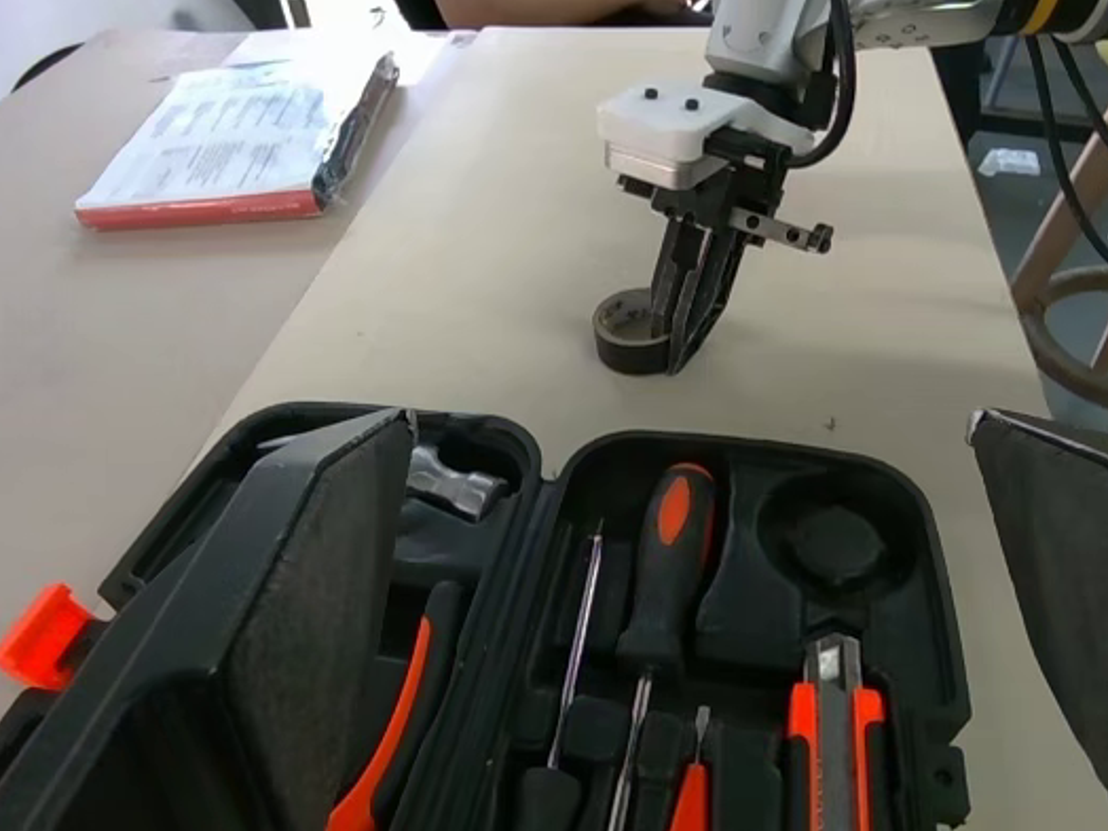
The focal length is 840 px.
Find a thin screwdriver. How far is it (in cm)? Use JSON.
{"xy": [673, 550], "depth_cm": 28.6}
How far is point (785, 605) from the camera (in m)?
0.274
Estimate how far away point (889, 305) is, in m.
0.411
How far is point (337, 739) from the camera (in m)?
0.075
